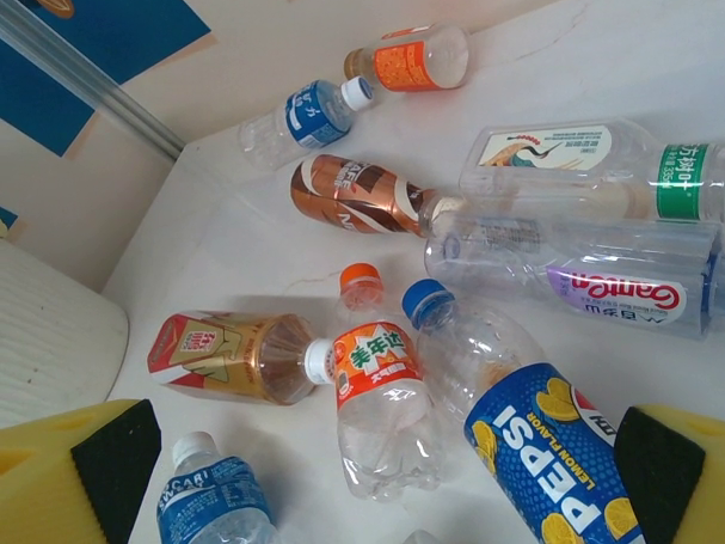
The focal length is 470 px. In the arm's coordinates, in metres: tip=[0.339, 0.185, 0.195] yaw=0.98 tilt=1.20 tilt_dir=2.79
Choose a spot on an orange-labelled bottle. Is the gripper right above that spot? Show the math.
Orange-labelled bottle: pixel (378, 402)
Spot straight below the gripper: (559, 519)
Gap right in the image ≈ -0.085 m
Gap up in the image ≈ 0.064 m
Image right, in the arm's axes = (cos(yaw), sin(yaw)) = (cos(0.98), sin(0.98)) = (0.557, 0.830)
Image up, in the arm's axes = (-sin(yaw), cos(yaw)) = (-0.830, 0.557)
Move = gap right · image right + gap up · image up = -0.085 · (0.557, 0.830) + 0.064 · (-0.830, 0.557) = (-0.100, -0.035) m
Target = tip + move = (0.339, 0.185) + (-0.100, -0.035) = (0.239, 0.150) m
Length of the move = √((-0.100)² + (-0.035)²) = 0.106 m
Lined up (within 0.02 m)? 0.106 ≥ 0.02, so no
